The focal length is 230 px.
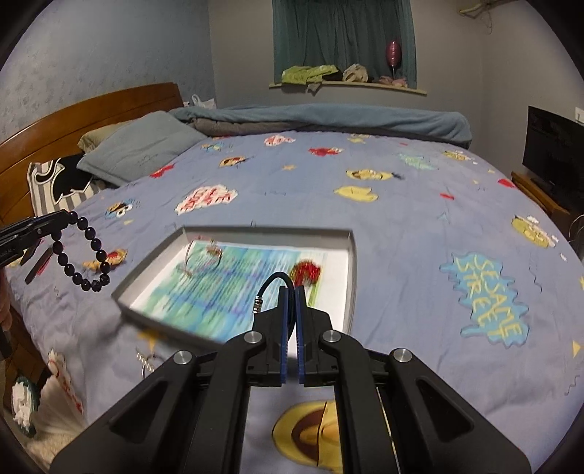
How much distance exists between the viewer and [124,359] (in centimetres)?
19.7

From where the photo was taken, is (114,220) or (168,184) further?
(168,184)

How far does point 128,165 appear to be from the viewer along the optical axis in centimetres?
73.8

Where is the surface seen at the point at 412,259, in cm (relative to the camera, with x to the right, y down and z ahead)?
(17.3, 2.8, 28.1)

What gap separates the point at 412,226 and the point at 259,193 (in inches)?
13.52

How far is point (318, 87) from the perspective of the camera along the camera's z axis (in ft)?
6.075

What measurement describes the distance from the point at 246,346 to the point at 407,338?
0.621ft

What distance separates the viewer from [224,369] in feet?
0.199

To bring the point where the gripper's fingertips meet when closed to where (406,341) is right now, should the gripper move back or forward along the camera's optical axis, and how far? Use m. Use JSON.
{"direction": "forward", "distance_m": 0.058}

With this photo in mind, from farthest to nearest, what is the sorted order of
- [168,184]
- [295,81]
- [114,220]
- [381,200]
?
[295,81]
[168,184]
[114,220]
[381,200]

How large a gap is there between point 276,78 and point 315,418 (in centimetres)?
251.7

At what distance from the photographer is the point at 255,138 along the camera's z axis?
103.0cm

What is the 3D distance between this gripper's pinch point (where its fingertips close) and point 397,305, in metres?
0.160

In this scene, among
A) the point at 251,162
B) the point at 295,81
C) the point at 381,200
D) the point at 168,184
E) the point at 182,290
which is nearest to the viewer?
the point at 182,290

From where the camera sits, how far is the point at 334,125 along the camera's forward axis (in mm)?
1066

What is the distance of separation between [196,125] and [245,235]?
1.240 metres

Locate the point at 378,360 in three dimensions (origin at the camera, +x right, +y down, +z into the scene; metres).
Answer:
(0.034, 0.045, 0.070)

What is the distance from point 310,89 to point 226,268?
7.354 ft

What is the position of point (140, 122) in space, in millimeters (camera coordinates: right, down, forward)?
(-840, -663, 934)

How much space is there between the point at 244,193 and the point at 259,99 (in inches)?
82.09

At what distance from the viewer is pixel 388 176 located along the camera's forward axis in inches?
21.51

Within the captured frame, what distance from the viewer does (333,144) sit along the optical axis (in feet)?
2.836

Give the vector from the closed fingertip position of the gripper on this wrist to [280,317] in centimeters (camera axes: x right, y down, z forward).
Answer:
(-0.5, -0.2, -3.5)

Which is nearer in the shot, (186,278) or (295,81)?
(186,278)

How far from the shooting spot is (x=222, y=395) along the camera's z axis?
0.165ft

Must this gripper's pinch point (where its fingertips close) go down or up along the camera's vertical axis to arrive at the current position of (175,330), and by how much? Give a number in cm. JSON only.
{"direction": "down", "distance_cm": 5.4}

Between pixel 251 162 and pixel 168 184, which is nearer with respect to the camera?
pixel 168 184
